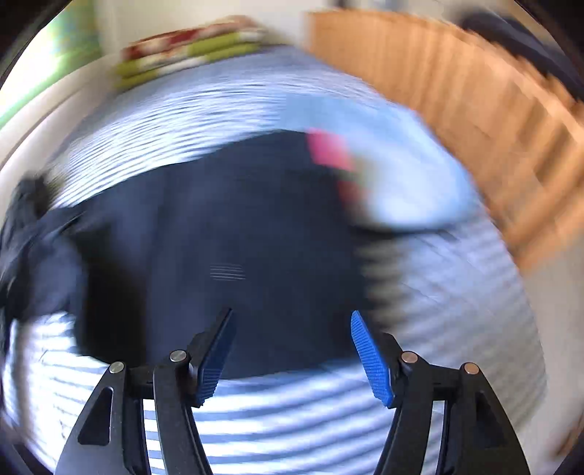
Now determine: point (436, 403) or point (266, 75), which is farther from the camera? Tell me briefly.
That would be point (266, 75).

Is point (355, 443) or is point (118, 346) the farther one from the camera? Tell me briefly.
Point (118, 346), I'd say.

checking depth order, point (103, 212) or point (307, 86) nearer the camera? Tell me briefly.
Going with point (103, 212).

